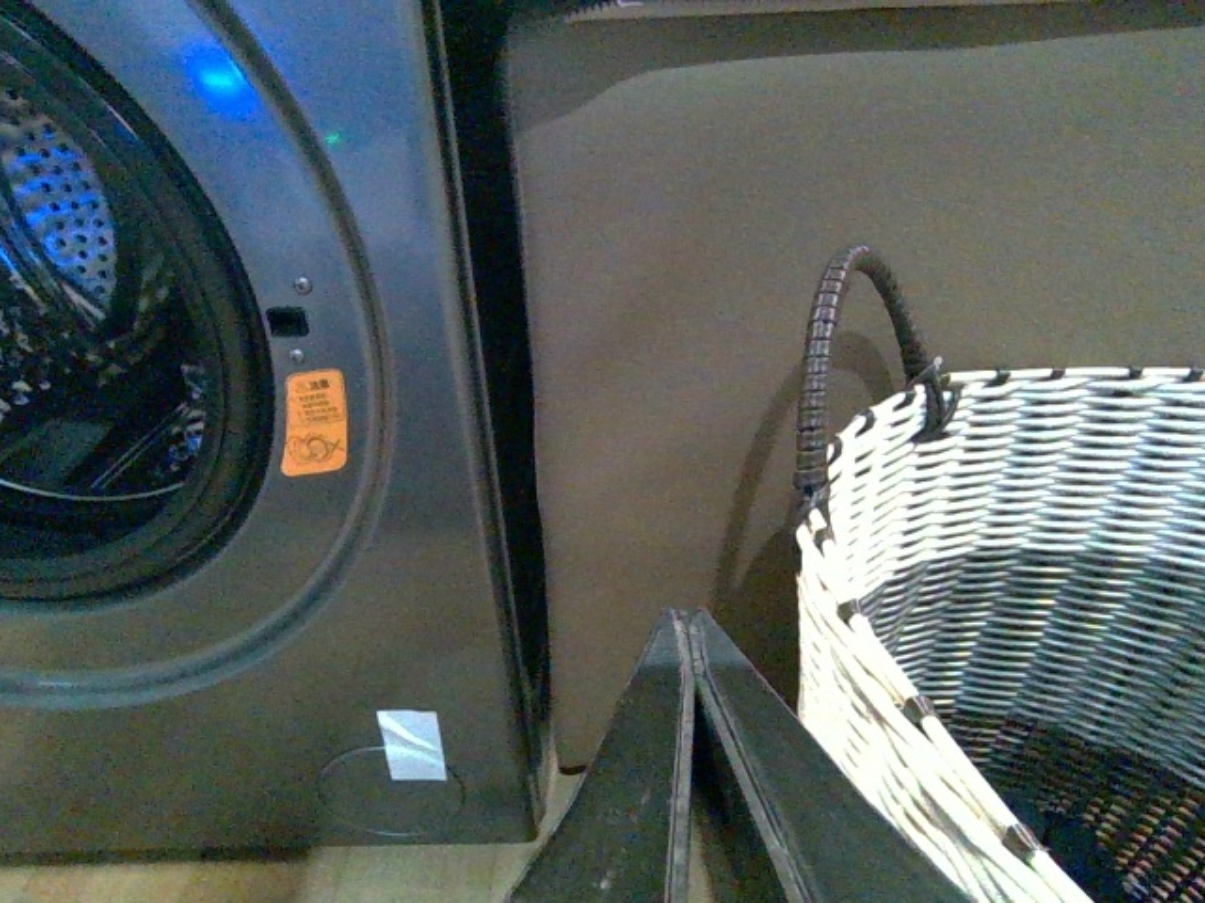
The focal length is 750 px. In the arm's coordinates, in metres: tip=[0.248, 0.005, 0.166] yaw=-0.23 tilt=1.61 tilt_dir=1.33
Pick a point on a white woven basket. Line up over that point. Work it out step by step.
White woven basket: at (1002, 535)
Where the gripper would land: (662, 628)
Gap right in the image ≈ 0.227 m
Gap up in the image ≈ 0.297 m
Image right, in the arm's axes = (cos(yaw), sin(yaw)) = (cos(-0.23), sin(-0.23)) = (0.974, -0.228)
Image up, in the arm's axes = (-sin(yaw), cos(yaw)) = (0.228, 0.974)
Move = gap right × image right + gap up × image up = 0.227 × (0.974, -0.228) + 0.297 × (0.228, 0.974) = (0.289, 0.238) m
New position = tip + move = (0.248, 0.005) + (0.289, 0.238) = (0.537, 0.243) m
Distance to move = √(0.289² + 0.238²) = 0.374 m
Lined up before the move (within 0.02 m)? 0.374 ≥ 0.02, so no
